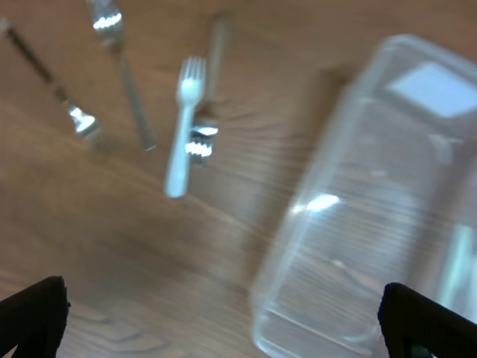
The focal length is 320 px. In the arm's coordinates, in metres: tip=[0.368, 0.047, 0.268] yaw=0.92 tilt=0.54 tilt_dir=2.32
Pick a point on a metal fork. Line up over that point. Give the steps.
Metal fork: at (106, 14)
Where the gripper would land: (199, 226)
Offset right in the image ≈ -0.113 m
Offset up in the image ≈ 0.244 m
Image right, in the arm's axes = (cos(yaw), sin(yaw)) = (cos(0.92), sin(0.92)) = (0.606, 0.796)
Image up, in the arm's axes = (-sin(yaw), cos(yaw)) = (-0.796, 0.606)
Move = offset right × image right + offset up × image up = -0.113 × (0.606, 0.796) + 0.244 × (-0.796, 0.606) = (-0.263, 0.058) m
New position = tip + move = (0.368, 0.047) + (-0.263, 0.058) = (0.105, 0.105) m
Distance to move = √((-0.263)² + 0.058²) = 0.269 m
Lined up before the move (within 0.02 m)? 0.269 ≥ 0.02, so no
